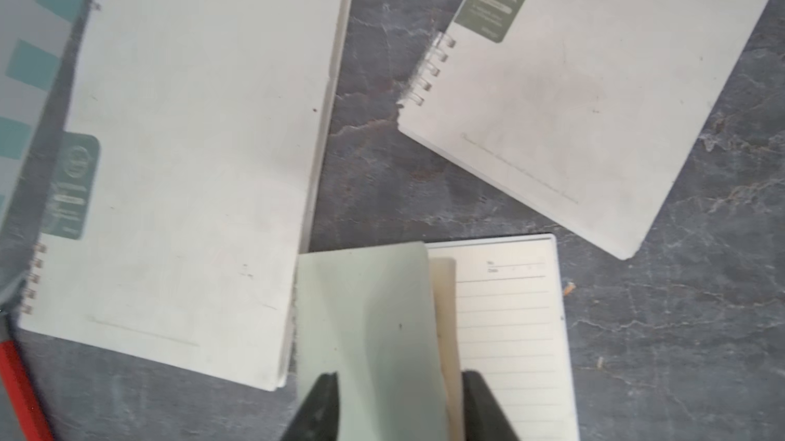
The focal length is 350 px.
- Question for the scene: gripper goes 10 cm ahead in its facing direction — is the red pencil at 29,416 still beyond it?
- No.
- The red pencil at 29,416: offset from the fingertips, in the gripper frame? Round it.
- Left 0.24 m, down 0.13 m, forward 0.08 m.
